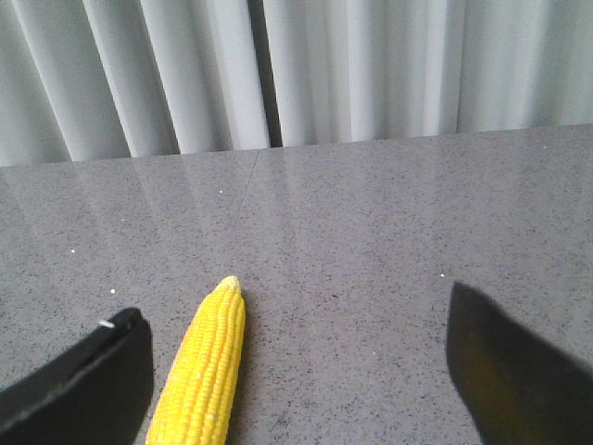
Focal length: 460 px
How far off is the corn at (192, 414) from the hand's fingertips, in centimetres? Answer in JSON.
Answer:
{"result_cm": 21.4}
